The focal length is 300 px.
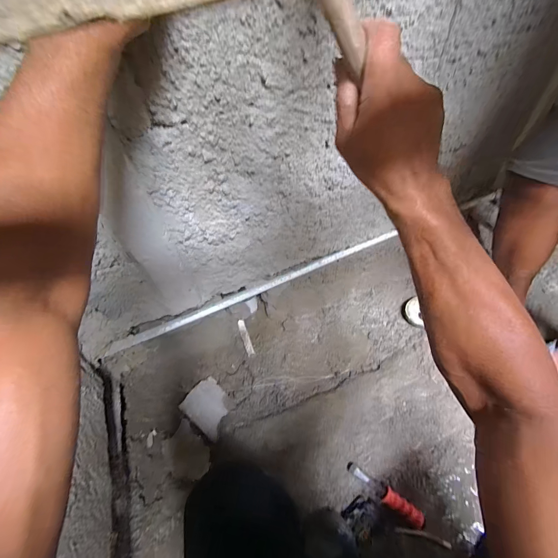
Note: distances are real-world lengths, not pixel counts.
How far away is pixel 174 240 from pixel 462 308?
1.560ft

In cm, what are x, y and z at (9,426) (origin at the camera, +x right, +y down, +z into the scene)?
(-16.1, 8.8, 17.9)

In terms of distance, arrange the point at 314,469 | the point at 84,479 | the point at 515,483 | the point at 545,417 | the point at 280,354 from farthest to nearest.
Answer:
the point at 280,354 > the point at 314,469 > the point at 84,479 > the point at 545,417 > the point at 515,483

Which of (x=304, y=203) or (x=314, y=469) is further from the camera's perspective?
(x=314, y=469)

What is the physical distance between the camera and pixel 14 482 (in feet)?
0.567

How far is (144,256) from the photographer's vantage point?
0.538 metres

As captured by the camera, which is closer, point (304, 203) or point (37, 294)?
point (37, 294)

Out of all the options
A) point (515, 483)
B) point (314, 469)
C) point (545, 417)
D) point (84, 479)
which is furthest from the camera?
point (314, 469)

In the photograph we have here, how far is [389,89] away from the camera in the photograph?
229mm

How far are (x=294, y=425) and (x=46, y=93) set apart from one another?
74.2 cm

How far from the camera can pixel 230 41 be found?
0.380 metres

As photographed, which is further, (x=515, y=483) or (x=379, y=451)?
(x=379, y=451)

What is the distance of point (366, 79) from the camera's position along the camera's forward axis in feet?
0.767

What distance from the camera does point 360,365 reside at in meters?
0.808

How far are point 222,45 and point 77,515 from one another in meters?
0.734

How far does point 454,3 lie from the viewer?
17.68 inches

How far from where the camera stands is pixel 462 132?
646mm

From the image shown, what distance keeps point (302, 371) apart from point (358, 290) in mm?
313

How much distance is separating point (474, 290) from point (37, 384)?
0.334 meters

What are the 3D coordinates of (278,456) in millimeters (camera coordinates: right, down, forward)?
(-2, 420, 708)

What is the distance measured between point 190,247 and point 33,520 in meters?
0.468

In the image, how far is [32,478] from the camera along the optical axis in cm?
17.7

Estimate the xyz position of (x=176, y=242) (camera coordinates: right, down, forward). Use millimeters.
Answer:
(-195, -70, 567)
